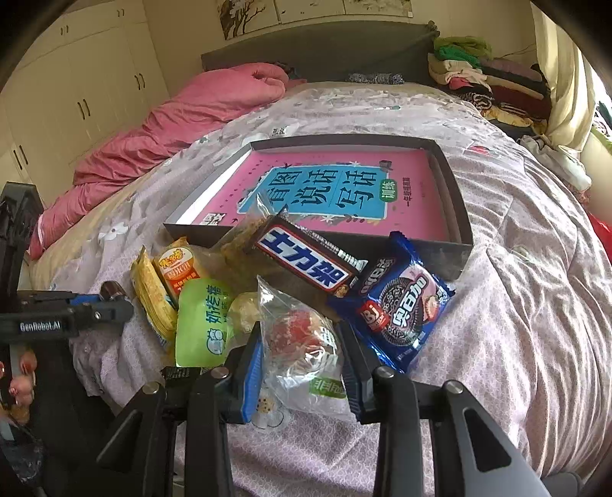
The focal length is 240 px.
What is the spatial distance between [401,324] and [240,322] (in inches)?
4.21

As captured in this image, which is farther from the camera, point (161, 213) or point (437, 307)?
point (161, 213)

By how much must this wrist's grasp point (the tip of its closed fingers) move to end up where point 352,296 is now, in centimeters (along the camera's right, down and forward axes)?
(2.9, -1.9, 1.2)

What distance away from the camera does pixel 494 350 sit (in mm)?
115

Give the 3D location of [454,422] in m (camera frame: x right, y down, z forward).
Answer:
(0.044, 0.045, 0.047)

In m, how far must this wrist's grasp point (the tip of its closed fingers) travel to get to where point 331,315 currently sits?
0.030

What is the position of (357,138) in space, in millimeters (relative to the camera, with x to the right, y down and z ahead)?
(82, -194, 309)

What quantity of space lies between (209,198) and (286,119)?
0.379 metres

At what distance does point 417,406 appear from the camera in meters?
0.055

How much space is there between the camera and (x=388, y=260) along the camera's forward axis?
0.487ft

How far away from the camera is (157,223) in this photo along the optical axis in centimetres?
28.0

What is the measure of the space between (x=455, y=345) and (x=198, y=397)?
15.2 centimetres

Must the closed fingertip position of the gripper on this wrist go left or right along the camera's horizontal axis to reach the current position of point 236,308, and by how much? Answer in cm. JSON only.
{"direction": "left", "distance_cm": 4.9}

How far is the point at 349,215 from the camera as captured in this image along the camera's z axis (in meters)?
0.224

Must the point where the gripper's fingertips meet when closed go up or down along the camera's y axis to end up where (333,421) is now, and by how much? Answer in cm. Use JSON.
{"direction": "down", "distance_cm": 5.5}

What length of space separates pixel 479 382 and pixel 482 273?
0.317 feet

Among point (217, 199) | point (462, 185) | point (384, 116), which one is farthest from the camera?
point (384, 116)

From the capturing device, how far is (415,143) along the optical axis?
0.912 ft

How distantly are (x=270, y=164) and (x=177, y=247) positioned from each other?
8.20 inches

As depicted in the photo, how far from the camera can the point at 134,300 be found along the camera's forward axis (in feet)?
0.623

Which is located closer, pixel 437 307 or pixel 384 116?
pixel 437 307

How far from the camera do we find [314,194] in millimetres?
257

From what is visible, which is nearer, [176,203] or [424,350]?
[424,350]

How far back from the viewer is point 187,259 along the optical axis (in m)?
0.197

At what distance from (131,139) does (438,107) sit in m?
1.040

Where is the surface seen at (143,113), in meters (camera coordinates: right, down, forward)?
(-1.524, -1.467, 1.486)

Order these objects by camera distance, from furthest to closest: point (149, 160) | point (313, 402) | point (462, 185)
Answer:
point (149, 160) → point (462, 185) → point (313, 402)
